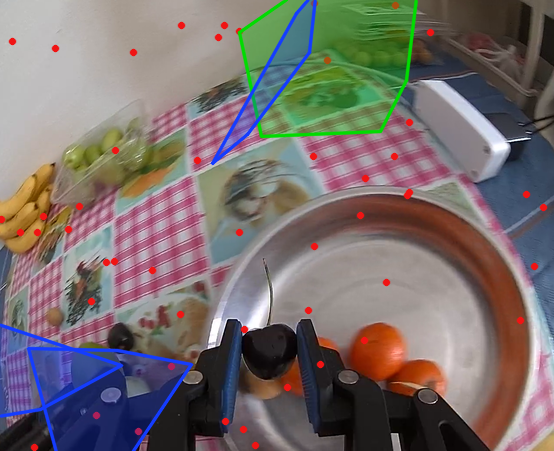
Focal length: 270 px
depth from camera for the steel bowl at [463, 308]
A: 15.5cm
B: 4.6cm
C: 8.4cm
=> A: 15.5cm
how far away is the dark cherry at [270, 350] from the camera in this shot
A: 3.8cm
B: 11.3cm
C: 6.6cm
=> B: 11.3cm
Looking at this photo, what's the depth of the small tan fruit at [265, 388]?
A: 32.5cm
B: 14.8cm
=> B: 14.8cm
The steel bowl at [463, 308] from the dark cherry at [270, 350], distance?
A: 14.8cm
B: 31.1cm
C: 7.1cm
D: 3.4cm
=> A: 14.8cm
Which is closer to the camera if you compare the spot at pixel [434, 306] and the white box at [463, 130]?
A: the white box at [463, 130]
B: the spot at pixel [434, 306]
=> B: the spot at pixel [434, 306]
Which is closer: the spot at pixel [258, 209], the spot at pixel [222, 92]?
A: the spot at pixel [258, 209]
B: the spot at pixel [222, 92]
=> A: the spot at pixel [258, 209]
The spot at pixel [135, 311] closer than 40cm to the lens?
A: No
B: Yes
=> B: Yes
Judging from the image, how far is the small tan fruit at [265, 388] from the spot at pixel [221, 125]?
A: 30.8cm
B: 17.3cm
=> A: 30.8cm
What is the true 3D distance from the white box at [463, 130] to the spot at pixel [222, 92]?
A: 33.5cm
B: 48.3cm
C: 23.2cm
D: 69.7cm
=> A: 33.5cm
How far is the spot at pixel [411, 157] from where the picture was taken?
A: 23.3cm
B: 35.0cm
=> A: 23.3cm
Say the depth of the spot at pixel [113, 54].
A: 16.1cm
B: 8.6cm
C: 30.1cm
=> C: 30.1cm
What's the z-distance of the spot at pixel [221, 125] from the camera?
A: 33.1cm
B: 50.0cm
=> A: 33.1cm
